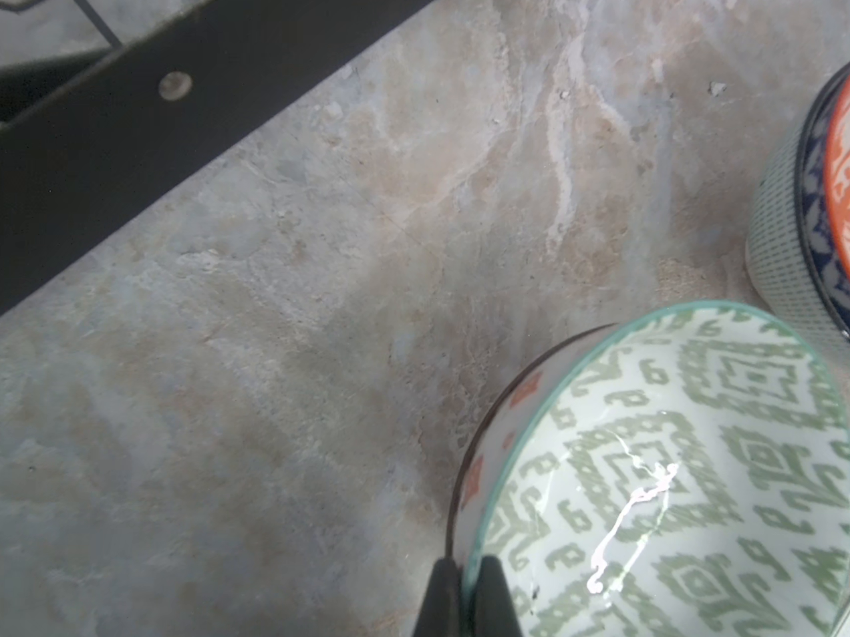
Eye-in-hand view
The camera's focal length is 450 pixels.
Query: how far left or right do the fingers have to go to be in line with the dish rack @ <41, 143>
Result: 9.4 centimetres to the left
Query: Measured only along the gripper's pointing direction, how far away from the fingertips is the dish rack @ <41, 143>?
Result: about 4.7 centimetres
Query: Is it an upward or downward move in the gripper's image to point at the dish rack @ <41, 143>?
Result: up
